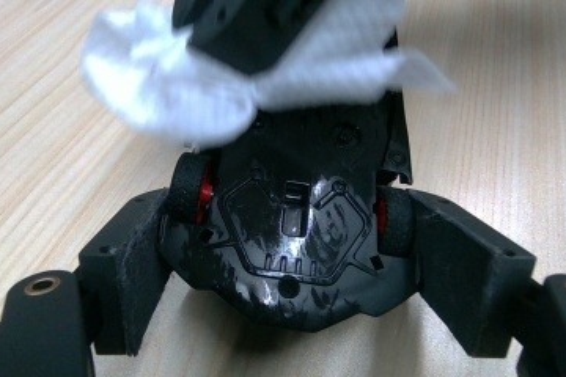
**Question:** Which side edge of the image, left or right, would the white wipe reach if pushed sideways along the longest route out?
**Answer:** right

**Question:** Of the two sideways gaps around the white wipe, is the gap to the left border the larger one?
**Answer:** no

